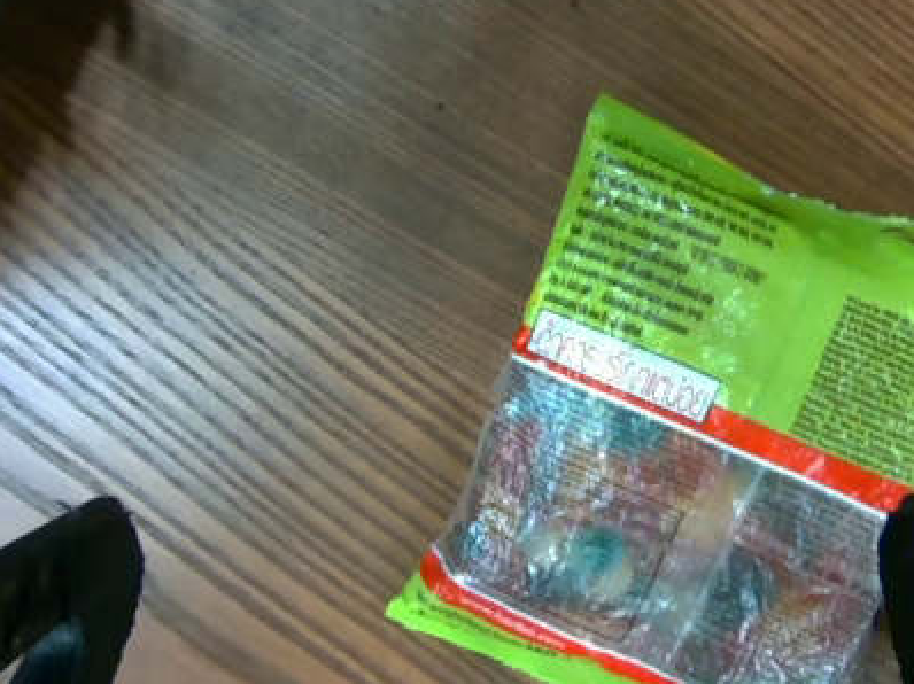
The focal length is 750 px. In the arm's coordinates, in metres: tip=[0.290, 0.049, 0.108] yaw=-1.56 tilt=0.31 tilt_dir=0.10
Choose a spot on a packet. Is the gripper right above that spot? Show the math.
Packet: at (784, 361)
Spot straight below the gripper: (524, 345)
Gap right in the picture ≈ 0.066 m
Gap up in the picture ≈ -0.001 m
Picture right, in the arm's axes = (cos(yaw), sin(yaw)) = (cos(-1.56), sin(-1.56)) = (0.011, -1.000)
Picture up, in the arm's axes = (-sin(yaw), cos(yaw)) = (1.000, 0.011)
Move = gap right × picture right + gap up × picture up = 0.066 × (0.011, -1.000) + (-0.001) × (1.000, 0.011) = (0.000, -0.066) m
Goal = tip + move = (0.290, 0.049) + (0.000, -0.066) = (0.290, -0.017) m
Length of the move = √(0.000² + (-0.066)²) = 0.066 m
Lined up (within 0.02 m)? 0.066 ≥ 0.02, so no
